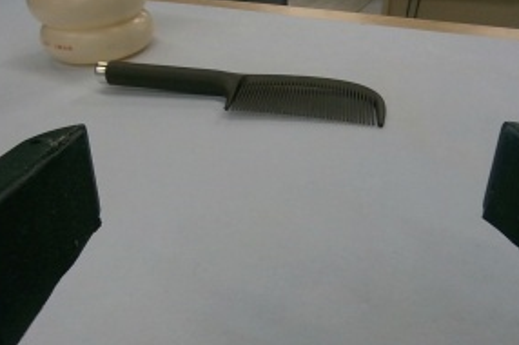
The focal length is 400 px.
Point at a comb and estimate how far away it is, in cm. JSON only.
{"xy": [302, 95], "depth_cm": 27.4}
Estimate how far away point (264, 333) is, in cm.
14.1
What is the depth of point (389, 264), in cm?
16.2
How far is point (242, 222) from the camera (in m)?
0.187
